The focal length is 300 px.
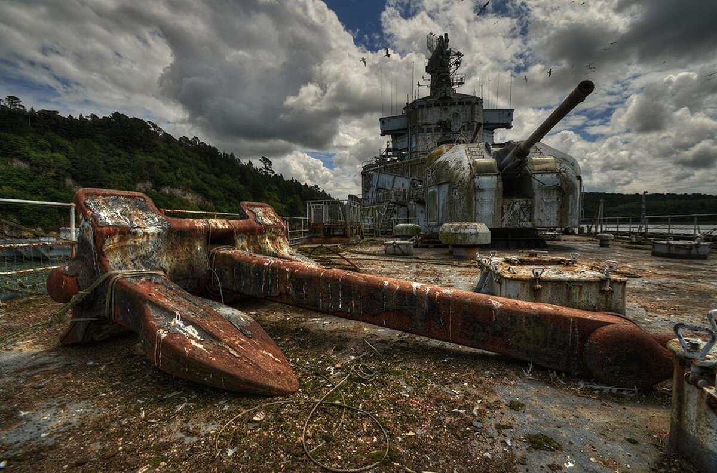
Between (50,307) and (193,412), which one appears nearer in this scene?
(193,412)

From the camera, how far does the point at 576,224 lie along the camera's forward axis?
11.0 metres

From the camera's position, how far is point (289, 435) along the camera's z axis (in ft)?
4.96

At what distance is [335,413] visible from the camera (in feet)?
5.55

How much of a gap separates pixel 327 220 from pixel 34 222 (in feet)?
115

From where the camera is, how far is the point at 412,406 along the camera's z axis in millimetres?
1777

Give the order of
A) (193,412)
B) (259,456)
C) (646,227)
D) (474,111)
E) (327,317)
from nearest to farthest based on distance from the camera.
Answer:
(259,456) < (193,412) < (327,317) < (646,227) < (474,111)

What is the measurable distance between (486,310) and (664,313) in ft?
10.1

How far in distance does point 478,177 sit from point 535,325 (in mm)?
9595

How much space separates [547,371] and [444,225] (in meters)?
7.08

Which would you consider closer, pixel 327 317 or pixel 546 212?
pixel 327 317

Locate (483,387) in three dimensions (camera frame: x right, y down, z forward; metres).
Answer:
(0.82, 0.99, 2.00)

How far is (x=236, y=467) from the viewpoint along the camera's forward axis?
4.32ft

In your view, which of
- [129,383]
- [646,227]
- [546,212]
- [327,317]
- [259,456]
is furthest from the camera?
[646,227]

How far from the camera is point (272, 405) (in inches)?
68.0

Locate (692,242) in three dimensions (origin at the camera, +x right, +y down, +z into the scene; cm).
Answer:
(963, 18, 878)

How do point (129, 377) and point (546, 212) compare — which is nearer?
point (129, 377)

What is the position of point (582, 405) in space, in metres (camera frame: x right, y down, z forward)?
(1.33, 1.00, 1.80)

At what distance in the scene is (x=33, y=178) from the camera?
139 feet

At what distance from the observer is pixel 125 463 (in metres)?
1.34

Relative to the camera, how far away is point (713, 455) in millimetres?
1202

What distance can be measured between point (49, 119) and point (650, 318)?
7973cm

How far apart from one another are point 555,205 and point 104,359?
12.5m
